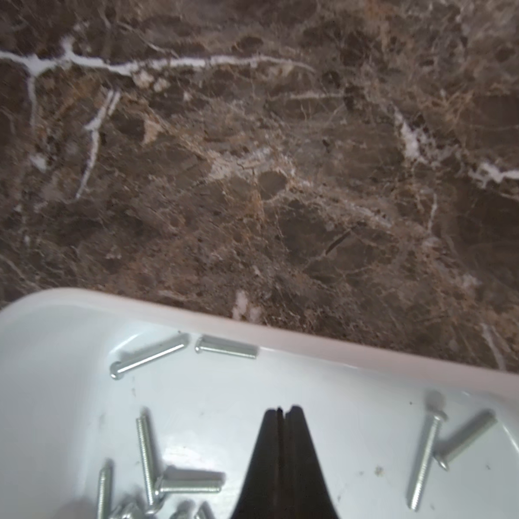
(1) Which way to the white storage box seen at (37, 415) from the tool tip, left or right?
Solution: Should be left.
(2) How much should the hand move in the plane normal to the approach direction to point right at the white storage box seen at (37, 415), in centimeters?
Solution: It's 11.0 centimeters left and 3.0 centimeters down in the gripper's frame.
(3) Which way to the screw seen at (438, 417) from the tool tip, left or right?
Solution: Should be right.
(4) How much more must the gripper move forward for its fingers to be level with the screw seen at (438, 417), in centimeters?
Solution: 3.3 centimeters ahead.
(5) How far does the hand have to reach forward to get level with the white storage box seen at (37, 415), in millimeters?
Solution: 26 millimeters more.
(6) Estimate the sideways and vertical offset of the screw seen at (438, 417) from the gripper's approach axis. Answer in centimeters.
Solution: The alignment correction needed for the screw seen at (438, 417) in the gripper's own frame is 7.7 centimeters right and 3.9 centimeters down.
